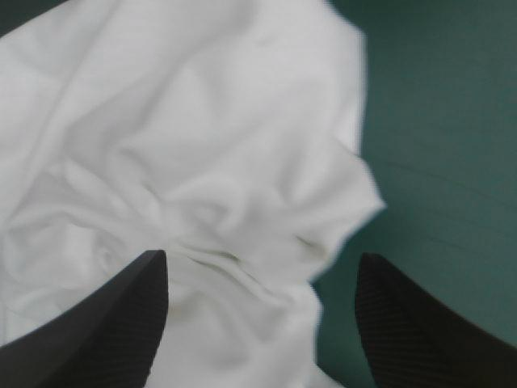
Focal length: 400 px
To center the fabric near (x=189, y=128) on the tool axis, the gripper moves 4 cm to the left and 2 cm up.
In the gripper's forward direction, the gap from the tips to the fabric near (x=189, y=128) measures 10 cm.
